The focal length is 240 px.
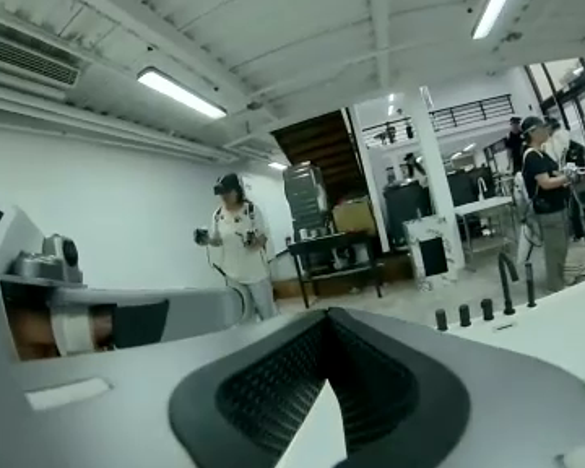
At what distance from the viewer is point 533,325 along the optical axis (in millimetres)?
710

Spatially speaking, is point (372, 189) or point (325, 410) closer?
point (325, 410)

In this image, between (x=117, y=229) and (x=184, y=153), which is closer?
(x=117, y=229)

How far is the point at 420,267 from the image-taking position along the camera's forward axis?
2.554m

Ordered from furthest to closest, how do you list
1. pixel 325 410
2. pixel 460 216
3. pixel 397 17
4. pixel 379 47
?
pixel 460 216 > pixel 379 47 > pixel 397 17 > pixel 325 410

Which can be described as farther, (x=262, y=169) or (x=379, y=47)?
(x=262, y=169)

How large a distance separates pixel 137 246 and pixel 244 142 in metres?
2.470

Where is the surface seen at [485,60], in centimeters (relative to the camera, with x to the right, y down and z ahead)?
(267.4, -236.8, 224.5)

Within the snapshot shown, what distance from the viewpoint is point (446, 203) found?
9.025 feet

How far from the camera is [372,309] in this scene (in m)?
2.590

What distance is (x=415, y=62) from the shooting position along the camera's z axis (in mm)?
2480

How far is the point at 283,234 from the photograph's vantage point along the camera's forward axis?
6359mm

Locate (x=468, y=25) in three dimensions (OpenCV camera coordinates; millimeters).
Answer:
(1927, -2289, 1676)

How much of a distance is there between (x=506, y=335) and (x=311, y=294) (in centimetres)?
291.8

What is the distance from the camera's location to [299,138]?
405.2cm

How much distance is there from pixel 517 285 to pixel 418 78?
2.870 meters

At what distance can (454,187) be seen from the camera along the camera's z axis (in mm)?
2962

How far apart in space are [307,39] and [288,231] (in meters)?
4.960

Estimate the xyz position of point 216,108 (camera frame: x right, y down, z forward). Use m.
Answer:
(-0.850, -1.320, 2.399)

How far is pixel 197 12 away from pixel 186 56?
1.237ft

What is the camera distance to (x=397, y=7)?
1518 millimetres

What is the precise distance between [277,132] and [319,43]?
6.670 feet

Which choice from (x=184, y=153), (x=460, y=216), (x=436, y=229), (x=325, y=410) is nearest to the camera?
(x=325, y=410)
